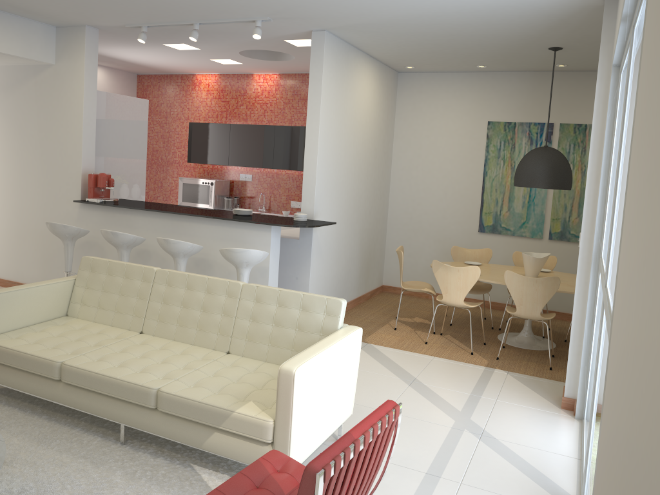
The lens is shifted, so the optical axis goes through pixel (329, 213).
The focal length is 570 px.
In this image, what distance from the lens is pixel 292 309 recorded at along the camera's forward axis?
12.7 ft

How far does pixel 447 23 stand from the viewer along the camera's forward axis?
5350 mm

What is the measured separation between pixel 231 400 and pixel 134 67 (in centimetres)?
763

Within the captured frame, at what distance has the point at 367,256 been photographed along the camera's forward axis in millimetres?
7719

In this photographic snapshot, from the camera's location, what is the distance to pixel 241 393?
334 cm

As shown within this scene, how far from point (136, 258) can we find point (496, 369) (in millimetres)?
3932

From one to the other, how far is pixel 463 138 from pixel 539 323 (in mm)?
2639

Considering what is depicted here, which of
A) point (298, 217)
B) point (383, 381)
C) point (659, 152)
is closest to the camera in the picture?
point (659, 152)

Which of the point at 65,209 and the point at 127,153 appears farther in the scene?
the point at 127,153

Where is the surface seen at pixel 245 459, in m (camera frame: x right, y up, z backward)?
(-0.46, -1.33, -3.09)

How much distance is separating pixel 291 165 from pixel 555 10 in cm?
465

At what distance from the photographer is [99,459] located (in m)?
3.33

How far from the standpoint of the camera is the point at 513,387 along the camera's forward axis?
4911 mm

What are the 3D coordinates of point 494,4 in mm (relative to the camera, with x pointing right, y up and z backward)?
(1338, 1710, -4655)

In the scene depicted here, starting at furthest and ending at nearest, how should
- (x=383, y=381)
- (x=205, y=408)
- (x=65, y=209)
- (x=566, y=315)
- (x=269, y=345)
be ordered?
(x=566, y=315)
(x=65, y=209)
(x=383, y=381)
(x=269, y=345)
(x=205, y=408)

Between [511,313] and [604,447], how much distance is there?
15.7 ft

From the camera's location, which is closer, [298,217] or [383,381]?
[383,381]

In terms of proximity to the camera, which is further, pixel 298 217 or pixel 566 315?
pixel 566 315

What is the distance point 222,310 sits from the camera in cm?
408

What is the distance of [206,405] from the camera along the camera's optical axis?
10.4ft

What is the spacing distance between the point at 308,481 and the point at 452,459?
204 cm

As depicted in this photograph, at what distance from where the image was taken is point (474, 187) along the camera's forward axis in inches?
307

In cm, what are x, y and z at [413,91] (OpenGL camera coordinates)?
(118, 173, -809)
